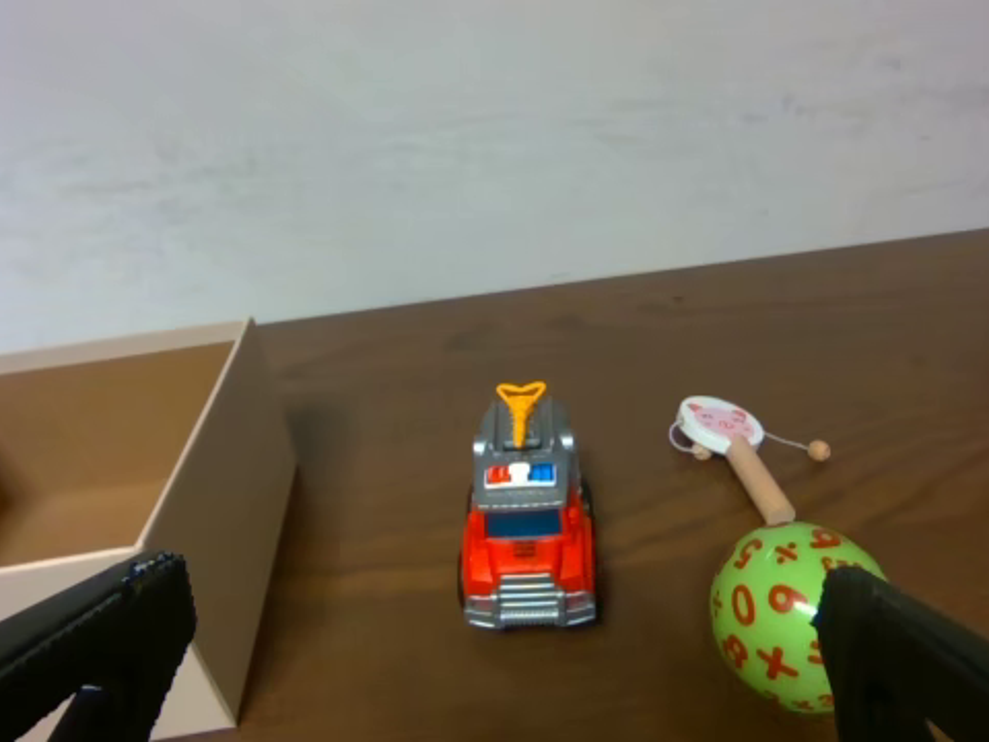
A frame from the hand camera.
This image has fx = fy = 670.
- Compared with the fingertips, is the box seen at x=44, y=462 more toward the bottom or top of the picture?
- top
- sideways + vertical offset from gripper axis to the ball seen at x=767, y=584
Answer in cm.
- right by 9.4 centimeters / down by 9.6 centimeters
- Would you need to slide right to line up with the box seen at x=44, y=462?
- no
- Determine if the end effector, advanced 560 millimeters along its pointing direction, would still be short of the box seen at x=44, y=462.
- no
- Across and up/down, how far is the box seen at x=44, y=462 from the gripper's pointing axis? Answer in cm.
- left by 28.2 centimeters / down by 15.2 centimeters
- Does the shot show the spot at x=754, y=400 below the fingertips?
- no
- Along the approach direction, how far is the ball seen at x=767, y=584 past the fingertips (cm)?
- roughly 11.2 centimeters
